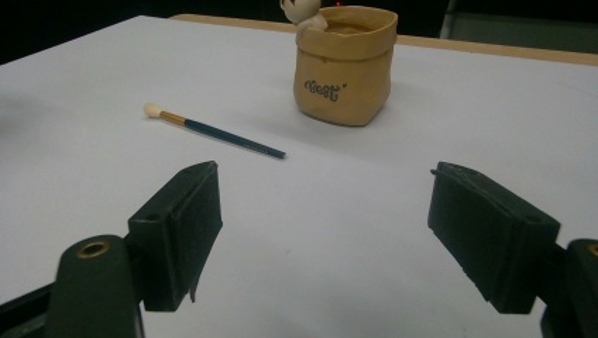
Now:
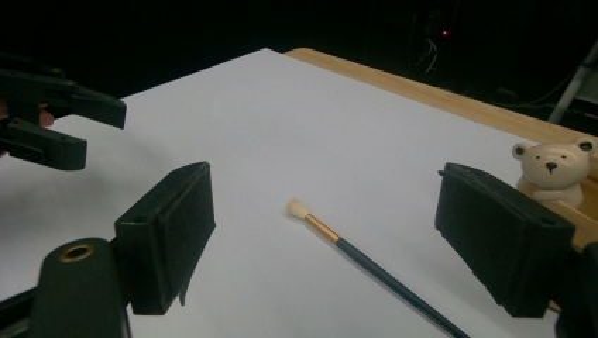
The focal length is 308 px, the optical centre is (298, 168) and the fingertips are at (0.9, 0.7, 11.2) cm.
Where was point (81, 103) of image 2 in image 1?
out of view
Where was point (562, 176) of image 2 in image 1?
[301, 5]
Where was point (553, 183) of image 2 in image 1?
[299, 13]
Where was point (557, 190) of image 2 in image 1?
[306, 20]
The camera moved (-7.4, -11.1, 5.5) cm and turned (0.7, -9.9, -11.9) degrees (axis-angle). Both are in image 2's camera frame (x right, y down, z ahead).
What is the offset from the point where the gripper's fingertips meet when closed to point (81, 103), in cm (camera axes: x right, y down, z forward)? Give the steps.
In image 1: out of view, so can't triangulate
Depth by eye ≈ 24.0 cm
Right of the camera ≈ -17.1 cm
Down from the camera ≈ -5.2 cm
Offset = (right, down, depth) − fingertips = (-17.1, -5.2, 24.0) − (0.9, 0.7, 11.2) = (-18.0, -5.9, 12.8) cm
Between the fingers? no
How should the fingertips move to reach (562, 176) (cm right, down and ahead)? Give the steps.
In image 1: (301, 5)
Lens distortion: small
Corrected for the turn = (301, 5) rotated by (-0.7, 9.9, 11.9) degrees = (388, 15)
Parallax in x = 388 − 562 = -174 px
Pixels from centre = 388 − 298 = 90 px
Depth = (focal length × move right − pixels from centre × move ahead) ÷ parallax = (308 × (-7.4) − 90 × 5.5) ÷ (-174) = (-2279.2 − 495) ÷ (-174) = -2774.2 ÷ (-174) = 15.9 cm
Right of the camera ≈ 13.8 cm
Down from the camera ≈ 0.4 cm
Offset = (right, down, depth) − fingertips = (13.8, 0.4, 15.9) − (0.9, 0.7, 11.2) = (12.9, -0.3, 4.7) cm
Between the fingers? no
